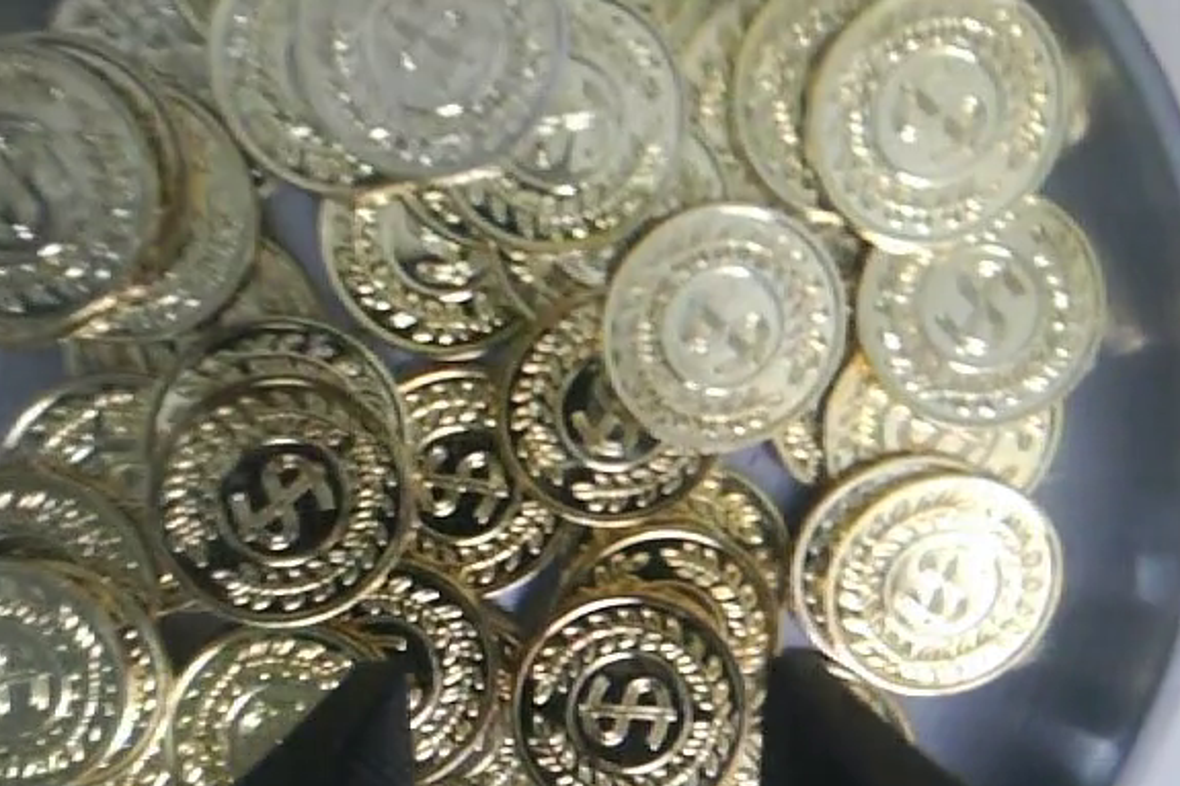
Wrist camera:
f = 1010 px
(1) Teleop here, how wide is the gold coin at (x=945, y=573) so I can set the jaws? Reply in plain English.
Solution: Edge to edge, the gold coin at (x=945, y=573) spans 34mm.
